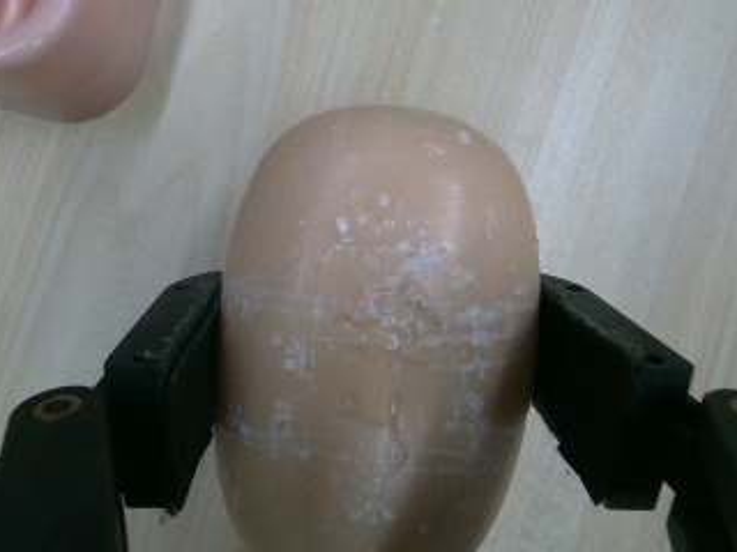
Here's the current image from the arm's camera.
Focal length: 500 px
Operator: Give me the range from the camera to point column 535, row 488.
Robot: Roughly 5.5 inches
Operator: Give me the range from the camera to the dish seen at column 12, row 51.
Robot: Roughly 3.8 inches
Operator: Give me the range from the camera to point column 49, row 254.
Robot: Roughly 5.0 inches
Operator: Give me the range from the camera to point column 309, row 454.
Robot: Roughly 2.9 inches
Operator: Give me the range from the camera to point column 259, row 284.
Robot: Roughly 3.0 inches
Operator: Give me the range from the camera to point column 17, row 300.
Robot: Roughly 5.0 inches
